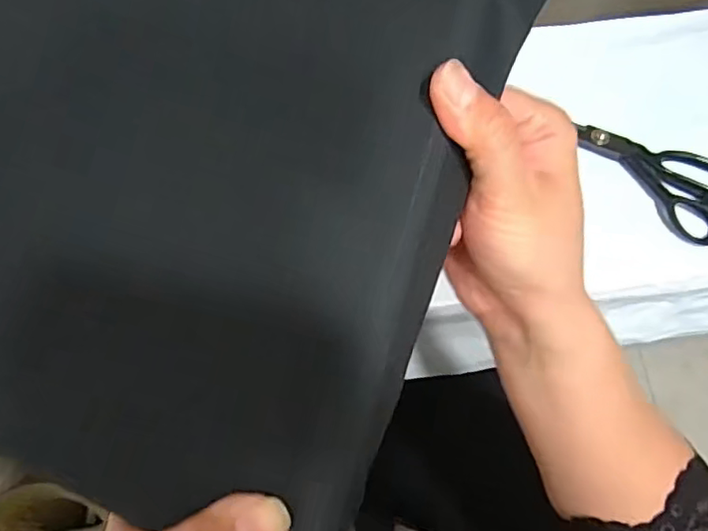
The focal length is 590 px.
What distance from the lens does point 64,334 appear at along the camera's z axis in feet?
0.935

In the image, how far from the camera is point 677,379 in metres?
1.154

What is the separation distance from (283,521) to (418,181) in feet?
0.411

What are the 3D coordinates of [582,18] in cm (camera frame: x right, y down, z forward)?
(24.9, -27.1, 61.7)

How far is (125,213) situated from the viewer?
296mm

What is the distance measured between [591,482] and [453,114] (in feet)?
0.694

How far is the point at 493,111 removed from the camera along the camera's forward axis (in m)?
0.209

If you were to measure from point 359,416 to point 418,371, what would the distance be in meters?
0.322

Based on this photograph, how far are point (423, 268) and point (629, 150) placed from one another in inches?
14.35

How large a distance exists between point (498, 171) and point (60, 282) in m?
0.209

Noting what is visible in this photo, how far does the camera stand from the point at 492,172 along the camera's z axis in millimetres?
219

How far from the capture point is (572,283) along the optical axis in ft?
0.863

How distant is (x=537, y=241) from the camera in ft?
0.785

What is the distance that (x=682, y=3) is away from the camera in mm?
602

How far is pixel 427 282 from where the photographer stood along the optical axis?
9.10 inches

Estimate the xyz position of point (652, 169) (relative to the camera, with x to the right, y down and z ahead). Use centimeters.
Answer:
(25.6, -8.5, 49.9)

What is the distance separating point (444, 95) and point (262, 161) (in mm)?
118

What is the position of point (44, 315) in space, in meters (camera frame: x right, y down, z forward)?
(-0.144, 0.021, 0.283)
